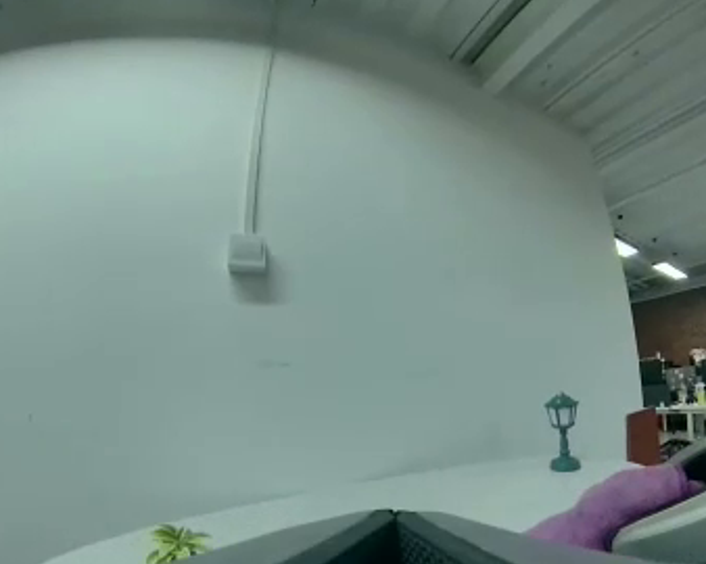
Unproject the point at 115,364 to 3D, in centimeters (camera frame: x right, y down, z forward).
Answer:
(-52.7, 15.4, 60.9)

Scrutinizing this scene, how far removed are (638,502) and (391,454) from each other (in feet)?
2.398

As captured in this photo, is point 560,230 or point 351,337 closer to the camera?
point 351,337

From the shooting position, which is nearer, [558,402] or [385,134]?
[558,402]

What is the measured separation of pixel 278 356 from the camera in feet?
2.408

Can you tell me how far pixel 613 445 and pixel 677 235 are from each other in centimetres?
374.6

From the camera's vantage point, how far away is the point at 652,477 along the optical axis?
0.097 metres

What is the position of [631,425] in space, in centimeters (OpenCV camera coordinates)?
(140.4, 66.0, 110.4)

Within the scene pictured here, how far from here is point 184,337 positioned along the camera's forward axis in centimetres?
67.9

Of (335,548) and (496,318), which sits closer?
(335,548)

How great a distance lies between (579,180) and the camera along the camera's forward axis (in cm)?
156.6

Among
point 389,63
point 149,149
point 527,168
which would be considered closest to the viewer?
point 149,149

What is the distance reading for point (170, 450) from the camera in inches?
22.97

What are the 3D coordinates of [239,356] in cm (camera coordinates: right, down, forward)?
(-26.6, 16.3, 70.5)

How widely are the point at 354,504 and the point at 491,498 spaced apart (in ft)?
0.943

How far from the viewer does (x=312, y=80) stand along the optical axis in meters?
1.063

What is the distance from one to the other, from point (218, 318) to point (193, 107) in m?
0.640

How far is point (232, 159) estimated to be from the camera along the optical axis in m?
0.863

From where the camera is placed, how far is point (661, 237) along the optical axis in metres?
3.005

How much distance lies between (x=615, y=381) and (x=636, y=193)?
7.282 feet

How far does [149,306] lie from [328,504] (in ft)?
1.952

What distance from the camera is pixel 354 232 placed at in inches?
36.01

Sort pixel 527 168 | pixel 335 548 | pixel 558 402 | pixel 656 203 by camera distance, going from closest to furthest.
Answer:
pixel 335 548 < pixel 558 402 < pixel 527 168 < pixel 656 203
